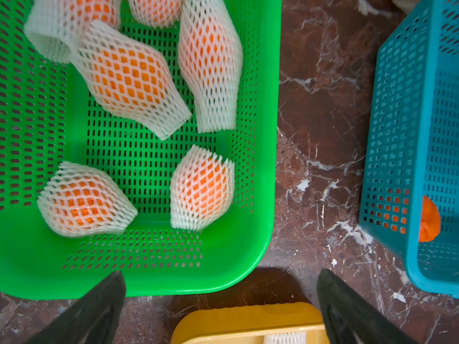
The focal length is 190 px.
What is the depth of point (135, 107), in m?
0.206
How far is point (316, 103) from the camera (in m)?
0.301
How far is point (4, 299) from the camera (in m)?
0.240
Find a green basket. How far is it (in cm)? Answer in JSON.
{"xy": [30, 121], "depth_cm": 19.6}
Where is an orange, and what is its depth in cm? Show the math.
Position in the image: (430, 225)
Edges: (429, 241), (433, 202)
Span in the image = √((433 − 429)² + (241 − 202)²) = 39 px
Physical span ≈ 4.8 cm
Distance = focal length × physical span ÷ span in the image = 190 × 4.8 ÷ 39 = 23.4 cm
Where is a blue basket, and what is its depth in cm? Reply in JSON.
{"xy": [437, 168], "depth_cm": 32.4}
